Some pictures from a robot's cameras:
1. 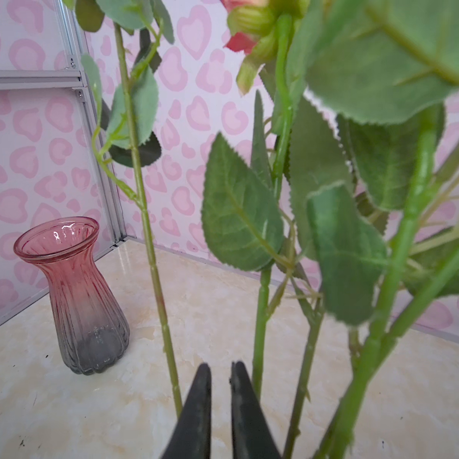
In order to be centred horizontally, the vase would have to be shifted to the right.
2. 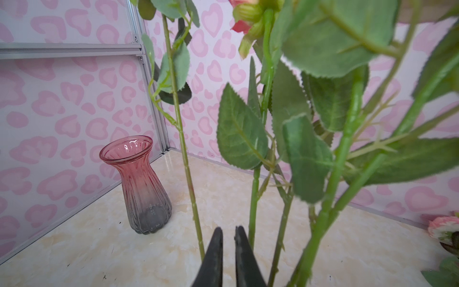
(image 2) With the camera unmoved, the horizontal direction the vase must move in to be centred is right.
